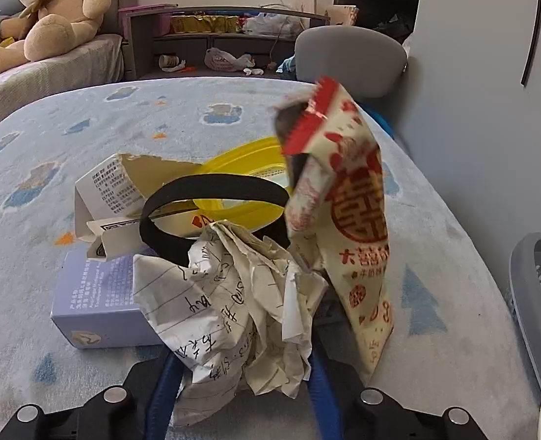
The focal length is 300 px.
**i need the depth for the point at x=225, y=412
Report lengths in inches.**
4.4in

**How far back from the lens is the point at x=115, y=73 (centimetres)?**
119.7cm

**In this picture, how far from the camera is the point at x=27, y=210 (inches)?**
7.9in

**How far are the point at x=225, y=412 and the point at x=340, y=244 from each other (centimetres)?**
8.6cm

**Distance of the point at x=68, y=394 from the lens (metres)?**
0.101m

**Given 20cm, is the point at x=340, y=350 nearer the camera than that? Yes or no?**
yes

